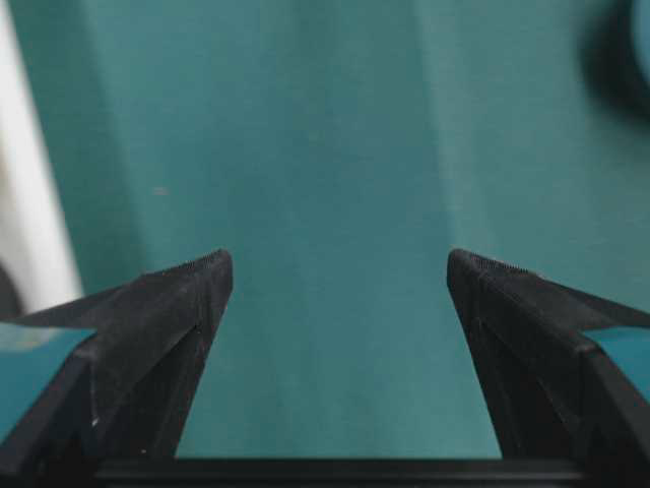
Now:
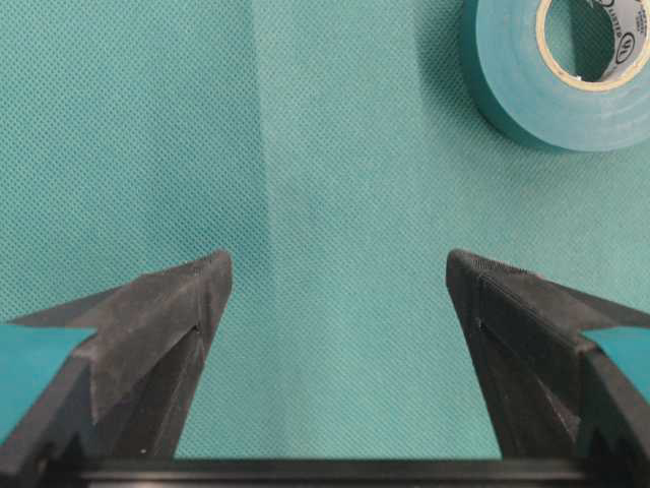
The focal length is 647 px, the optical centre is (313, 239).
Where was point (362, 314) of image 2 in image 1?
hidden
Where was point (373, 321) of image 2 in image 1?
hidden
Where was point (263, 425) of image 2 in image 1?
[465, 416]
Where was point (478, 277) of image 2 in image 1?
on the gripper
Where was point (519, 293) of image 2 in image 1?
on the gripper
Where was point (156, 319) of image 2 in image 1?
on the gripper
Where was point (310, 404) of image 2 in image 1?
hidden
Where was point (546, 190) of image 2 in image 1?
out of view
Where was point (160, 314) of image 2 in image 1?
on the gripper
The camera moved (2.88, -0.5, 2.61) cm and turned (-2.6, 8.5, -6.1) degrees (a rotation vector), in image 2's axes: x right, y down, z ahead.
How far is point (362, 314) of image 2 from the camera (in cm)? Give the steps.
Same point in image 1: hidden, so can't triangulate
Depth: about 21.1 cm
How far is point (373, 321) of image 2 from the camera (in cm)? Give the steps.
Same point in image 1: hidden, so can't triangulate
Depth: about 21.2 cm
